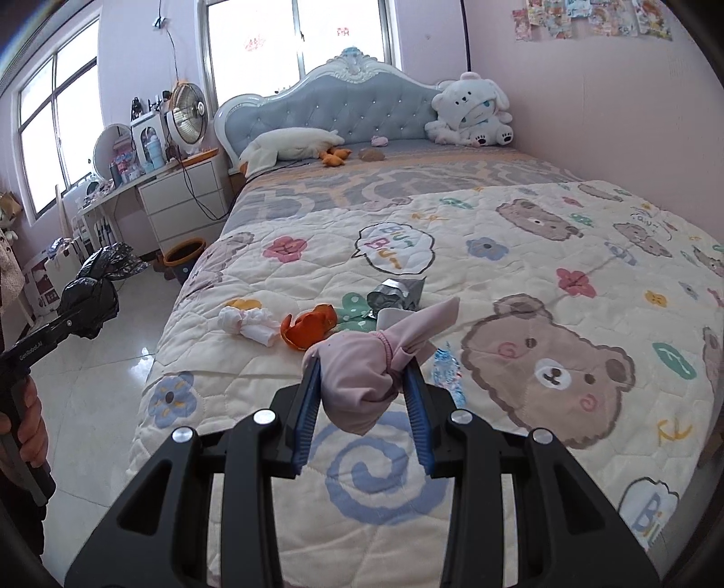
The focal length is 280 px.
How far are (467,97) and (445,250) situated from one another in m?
1.74

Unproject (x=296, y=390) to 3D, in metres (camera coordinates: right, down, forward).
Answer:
(-0.025, 0.036, 0.097)

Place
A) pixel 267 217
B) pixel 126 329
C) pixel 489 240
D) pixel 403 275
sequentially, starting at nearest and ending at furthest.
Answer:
pixel 403 275 < pixel 489 240 < pixel 267 217 < pixel 126 329

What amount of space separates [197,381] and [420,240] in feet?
1.40

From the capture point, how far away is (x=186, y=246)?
139.5cm

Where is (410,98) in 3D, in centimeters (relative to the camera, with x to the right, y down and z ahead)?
(34.5, -146.1, 168.5)

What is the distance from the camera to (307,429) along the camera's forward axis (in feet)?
0.27

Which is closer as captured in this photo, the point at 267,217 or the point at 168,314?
the point at 267,217

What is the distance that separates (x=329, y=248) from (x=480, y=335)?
30.8 cm

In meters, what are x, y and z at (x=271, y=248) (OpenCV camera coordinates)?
(-0.175, -0.086, 0.505)

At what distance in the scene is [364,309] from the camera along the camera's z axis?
365 millimetres

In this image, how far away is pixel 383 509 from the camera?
165mm

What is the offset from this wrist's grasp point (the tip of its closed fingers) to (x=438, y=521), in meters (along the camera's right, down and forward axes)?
(0.055, 0.135, 0.022)

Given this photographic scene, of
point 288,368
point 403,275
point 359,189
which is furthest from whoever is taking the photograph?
point 359,189

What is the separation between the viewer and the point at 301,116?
158.8 centimetres

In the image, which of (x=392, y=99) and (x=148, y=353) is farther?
(x=392, y=99)

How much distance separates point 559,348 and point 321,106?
6.468ft

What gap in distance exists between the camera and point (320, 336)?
0.32 m

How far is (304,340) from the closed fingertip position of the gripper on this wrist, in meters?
0.19

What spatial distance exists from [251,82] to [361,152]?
1.21 metres

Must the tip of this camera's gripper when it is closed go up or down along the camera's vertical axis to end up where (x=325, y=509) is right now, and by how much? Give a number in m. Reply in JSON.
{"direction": "down", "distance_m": 0.130}

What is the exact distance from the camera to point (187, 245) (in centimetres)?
139.6

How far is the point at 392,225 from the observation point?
1.849 ft

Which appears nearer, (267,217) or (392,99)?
(267,217)

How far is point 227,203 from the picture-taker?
1.59 m

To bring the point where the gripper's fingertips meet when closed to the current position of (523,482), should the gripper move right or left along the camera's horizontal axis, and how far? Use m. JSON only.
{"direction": "right", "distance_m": 0.047}

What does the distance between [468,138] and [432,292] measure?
1833 millimetres
